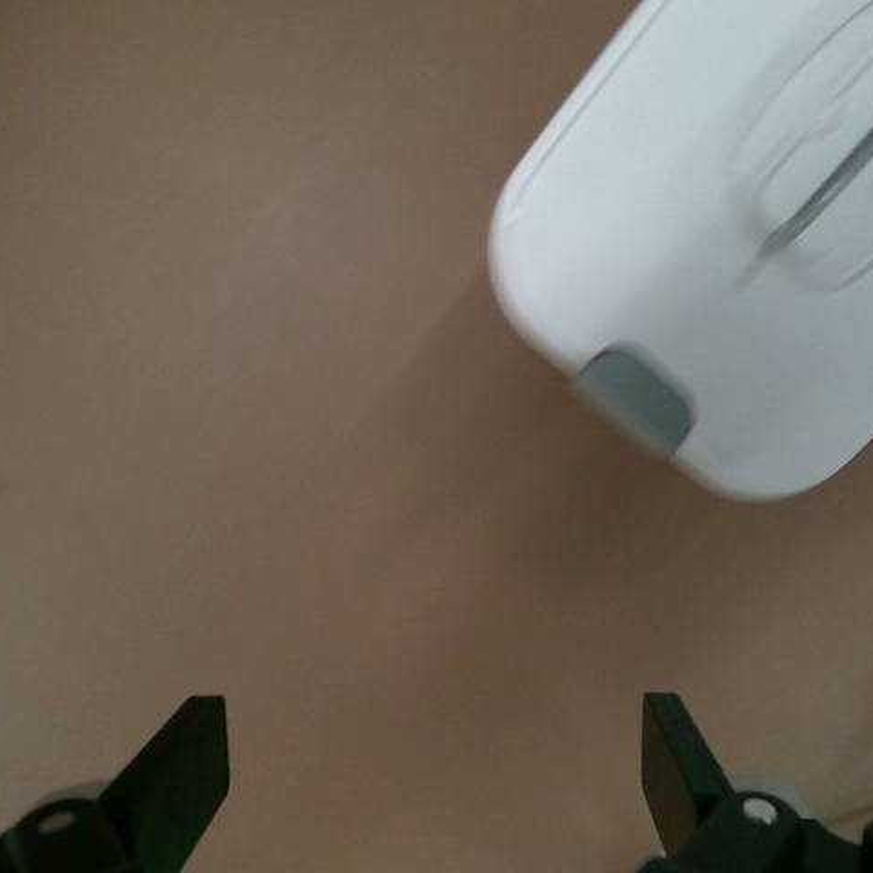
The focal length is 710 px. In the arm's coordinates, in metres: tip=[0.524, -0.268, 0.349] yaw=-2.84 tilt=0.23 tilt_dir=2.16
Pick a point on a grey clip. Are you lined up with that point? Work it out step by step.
Grey clip: at (635, 395)
Going straight down, the gripper lands at: (431, 385)
Gap right in the image ≈ 0.102 m
Gap up in the image ≈ 0.025 m
Image right, in the arm's axes = (cos(yaw), sin(yaw)) = (cos(-2.84), sin(-2.84)) = (-0.955, -0.297)
Image up, in the arm's axes = (-sin(yaw), cos(yaw)) = (0.297, -0.955)
Move = gap right × image right + gap up × image up = 0.102 × (-0.955, -0.297) + 0.025 × (0.297, -0.955) = (-0.090, -0.054) m
Goal = tip + move = (0.524, -0.268) + (-0.090, -0.054) = (0.434, -0.322) m
Distance to move = √((-0.090)² + (-0.054)²) = 0.105 m
Lined up (within 0.02 m)? 0.105 ≥ 0.02, so no
